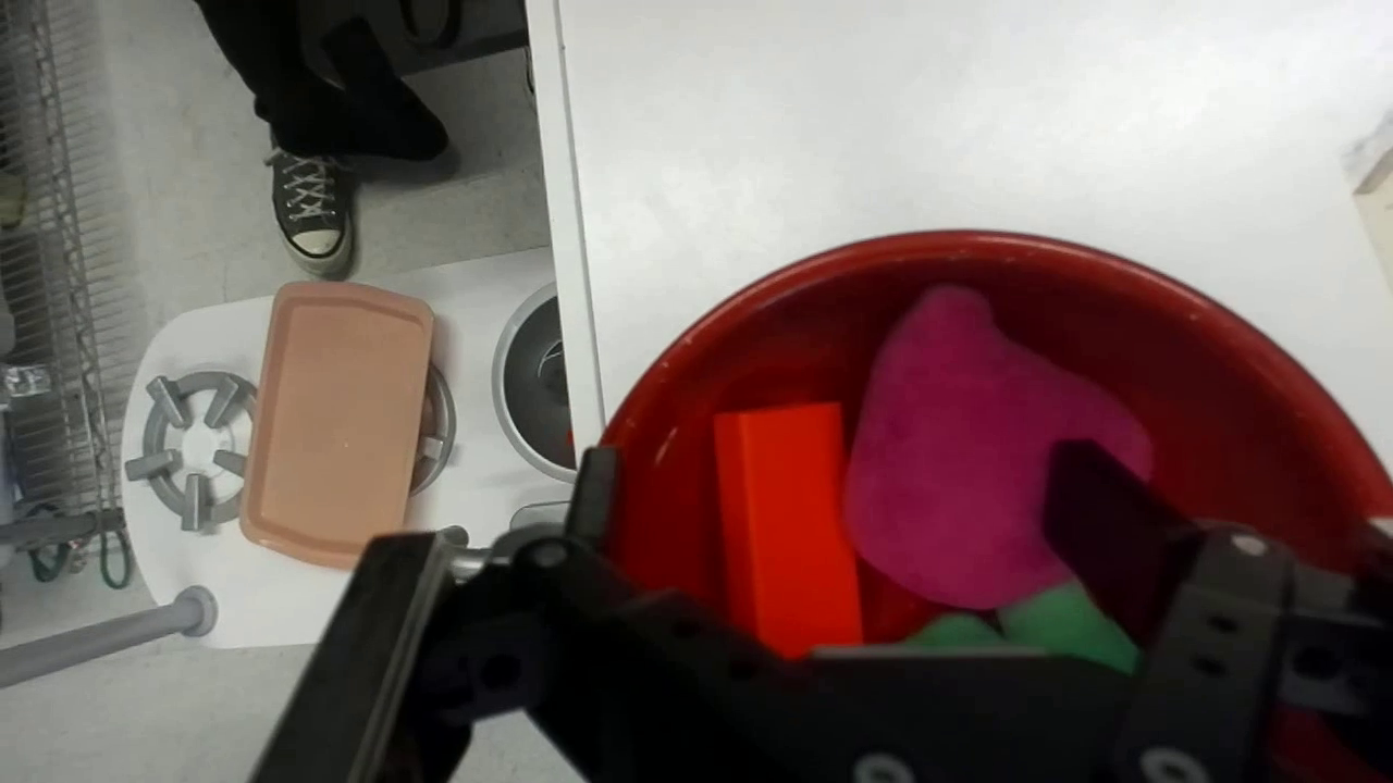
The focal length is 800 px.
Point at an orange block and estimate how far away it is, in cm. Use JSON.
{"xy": [780, 452], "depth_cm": 18.6}
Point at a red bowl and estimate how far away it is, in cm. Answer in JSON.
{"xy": [1269, 465], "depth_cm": 14.9}
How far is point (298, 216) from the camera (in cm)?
110.2
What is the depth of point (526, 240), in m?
1.112
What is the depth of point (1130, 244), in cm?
20.0
